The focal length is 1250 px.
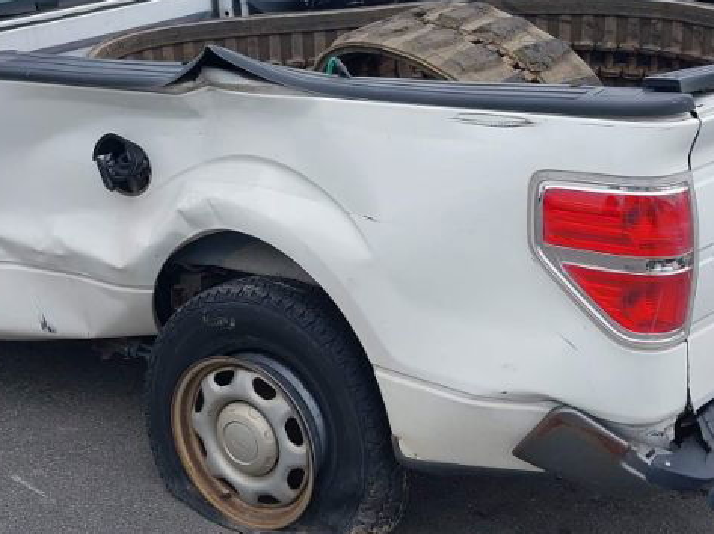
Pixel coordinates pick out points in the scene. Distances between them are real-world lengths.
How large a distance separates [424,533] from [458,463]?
65 cm

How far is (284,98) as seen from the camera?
3032 mm

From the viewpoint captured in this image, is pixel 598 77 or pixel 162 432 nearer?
pixel 162 432

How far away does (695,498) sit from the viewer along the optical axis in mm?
3917

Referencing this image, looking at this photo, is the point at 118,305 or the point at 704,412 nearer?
the point at 704,412

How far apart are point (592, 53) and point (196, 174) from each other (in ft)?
6.97

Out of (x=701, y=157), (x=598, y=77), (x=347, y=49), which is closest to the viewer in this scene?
(x=701, y=157)

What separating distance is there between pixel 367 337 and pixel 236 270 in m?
0.59

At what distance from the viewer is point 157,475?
12.9ft

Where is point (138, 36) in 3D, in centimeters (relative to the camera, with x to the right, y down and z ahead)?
(-78, -82, 437)

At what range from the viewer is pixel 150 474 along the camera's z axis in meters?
3.94

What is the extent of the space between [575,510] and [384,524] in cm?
71

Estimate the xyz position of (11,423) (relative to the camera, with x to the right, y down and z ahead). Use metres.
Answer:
(-1.21, 0.55, 4.29)

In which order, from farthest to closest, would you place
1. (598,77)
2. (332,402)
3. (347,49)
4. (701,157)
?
(598,77) > (347,49) > (332,402) > (701,157)

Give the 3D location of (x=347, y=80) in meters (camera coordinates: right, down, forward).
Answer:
(-0.02, -0.44, 2.92)

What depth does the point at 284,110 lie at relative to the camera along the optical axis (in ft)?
9.99

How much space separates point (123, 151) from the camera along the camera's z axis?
3.46 m

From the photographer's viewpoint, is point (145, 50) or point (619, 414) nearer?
point (619, 414)

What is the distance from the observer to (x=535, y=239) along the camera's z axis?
8.89 ft

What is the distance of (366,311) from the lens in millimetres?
3027

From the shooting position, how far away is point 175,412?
357 cm

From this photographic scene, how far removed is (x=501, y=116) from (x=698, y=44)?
2127mm

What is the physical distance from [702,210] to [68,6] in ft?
9.18
